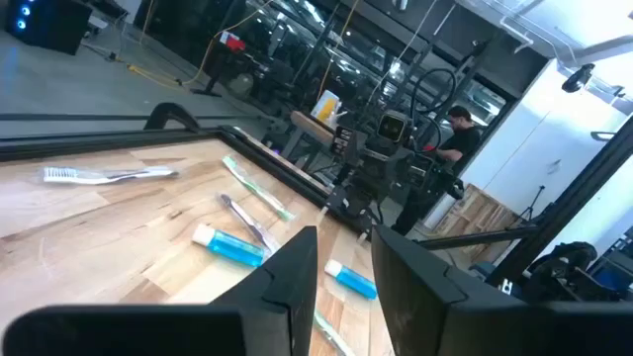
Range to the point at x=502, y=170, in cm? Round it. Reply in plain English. The camera sees the point at x=502, y=170 at a depth of 458 cm.
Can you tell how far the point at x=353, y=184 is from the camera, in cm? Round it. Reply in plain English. In camera coordinates, the point at x=353, y=184 has a depth of 74 cm.
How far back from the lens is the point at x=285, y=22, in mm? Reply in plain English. The point at x=285, y=22 appears at a camera distance of 4434 mm.
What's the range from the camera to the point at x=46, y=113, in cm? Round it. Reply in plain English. Relative to the camera, the point at x=46, y=113 sits at a depth of 200 cm.
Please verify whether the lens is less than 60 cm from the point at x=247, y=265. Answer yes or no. Yes
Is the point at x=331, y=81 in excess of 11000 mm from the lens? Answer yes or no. No
